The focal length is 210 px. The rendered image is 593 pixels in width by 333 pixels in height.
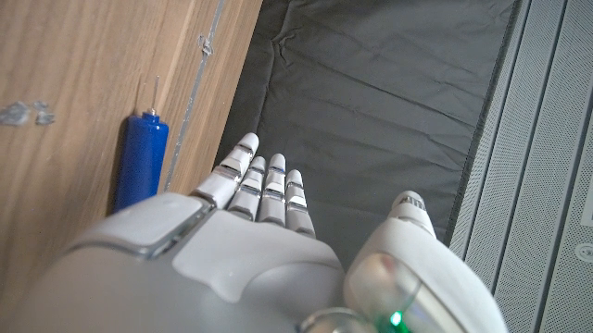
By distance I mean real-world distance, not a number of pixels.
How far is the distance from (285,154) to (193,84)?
34.1 cm

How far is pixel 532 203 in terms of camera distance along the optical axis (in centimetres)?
109.9

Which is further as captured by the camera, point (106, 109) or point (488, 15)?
point (488, 15)

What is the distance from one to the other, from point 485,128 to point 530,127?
0.748 m

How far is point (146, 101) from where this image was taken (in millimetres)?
220

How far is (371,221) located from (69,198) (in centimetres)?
69.0

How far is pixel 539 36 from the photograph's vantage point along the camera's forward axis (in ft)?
3.915

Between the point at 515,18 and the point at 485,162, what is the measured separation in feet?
2.606

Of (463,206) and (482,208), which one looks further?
(482,208)

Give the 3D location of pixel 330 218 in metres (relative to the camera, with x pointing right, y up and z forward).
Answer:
(0.098, -0.134, 0.664)

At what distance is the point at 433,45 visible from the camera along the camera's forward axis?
2.295 feet

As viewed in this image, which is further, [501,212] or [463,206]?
[501,212]

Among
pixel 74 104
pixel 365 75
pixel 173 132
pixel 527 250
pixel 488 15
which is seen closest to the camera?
pixel 74 104

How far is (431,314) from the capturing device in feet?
0.154

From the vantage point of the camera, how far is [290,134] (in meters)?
0.625

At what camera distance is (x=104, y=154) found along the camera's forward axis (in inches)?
7.20

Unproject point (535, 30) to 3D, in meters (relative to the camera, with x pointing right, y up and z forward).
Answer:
(1.366, 0.774, 1.199)

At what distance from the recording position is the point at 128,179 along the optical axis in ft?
0.666

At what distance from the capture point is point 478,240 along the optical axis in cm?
124.1

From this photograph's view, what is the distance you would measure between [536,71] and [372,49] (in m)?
1.263

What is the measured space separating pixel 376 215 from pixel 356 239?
0.102 m

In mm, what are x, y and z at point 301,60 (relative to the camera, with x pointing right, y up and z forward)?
(5, 314, 617)

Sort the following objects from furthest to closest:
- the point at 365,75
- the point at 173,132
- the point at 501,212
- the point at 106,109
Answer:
the point at 501,212
the point at 365,75
the point at 173,132
the point at 106,109
